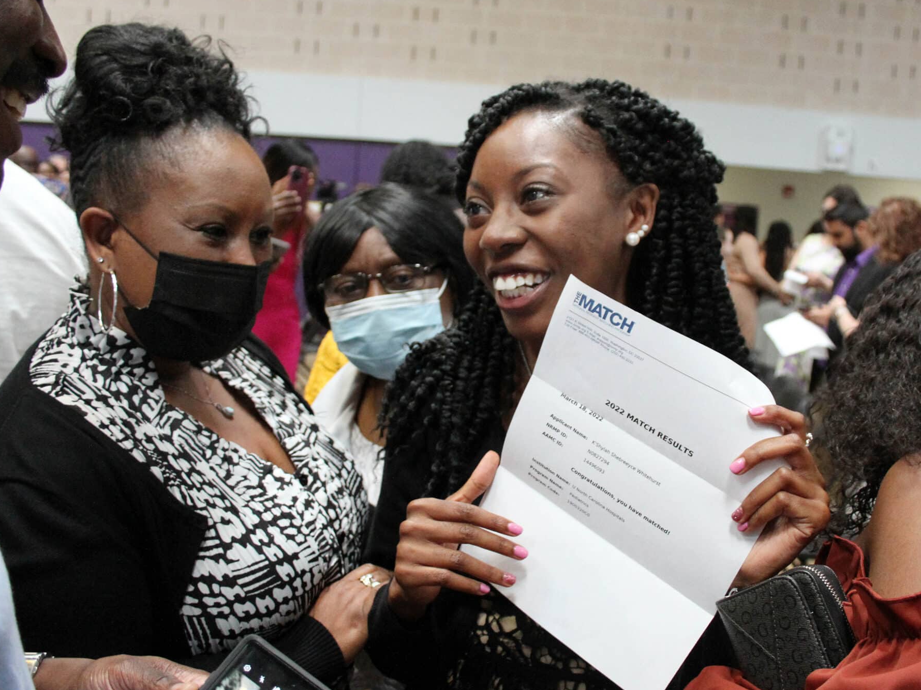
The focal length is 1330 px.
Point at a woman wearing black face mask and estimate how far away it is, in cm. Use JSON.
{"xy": [172, 395], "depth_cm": 122.0}
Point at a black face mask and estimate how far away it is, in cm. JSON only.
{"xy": [198, 306], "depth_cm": 117.5}
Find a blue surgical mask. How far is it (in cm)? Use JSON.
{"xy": [385, 327], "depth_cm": 168.8}
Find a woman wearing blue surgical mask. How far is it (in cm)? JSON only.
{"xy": [378, 323], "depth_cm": 169.0}
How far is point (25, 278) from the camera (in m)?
1.513
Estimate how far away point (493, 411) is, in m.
1.222
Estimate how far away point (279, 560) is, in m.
1.148
